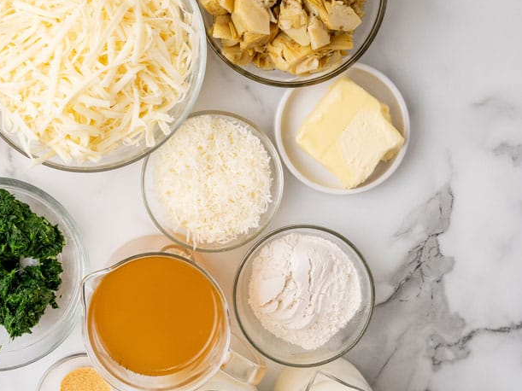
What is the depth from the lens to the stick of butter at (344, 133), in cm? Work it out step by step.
Edge pixels: (324, 95), (391, 159)
Physical size across the view ≈ 6.1 cm
Size in pixels = √((391 − 324)² + (159 − 95)²) = 93 px
Focal length ≈ 1540 px
Depth = focal length × physical size / size in pixels = 1540 × 6.1 / 93 = 101.0 cm
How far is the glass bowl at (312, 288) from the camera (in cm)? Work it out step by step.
Edge pixels: (303, 225), (303, 368)
Physical size across the view ≈ 9.4 cm
Size in pixels = 368 − 225 = 143 px
Depth = focal length × physical size / size in pixels = 1540 × 9.4 / 143 = 101.2 cm
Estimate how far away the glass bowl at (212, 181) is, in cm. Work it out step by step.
Edge pixels: (141, 181), (283, 181)
Physical size across the view ≈ 9.4 cm
Size in pixels = 283 − 141 = 142 px
Depth = focal length × physical size / size in pixels = 1540 × 9.4 / 142 = 101.9 cm
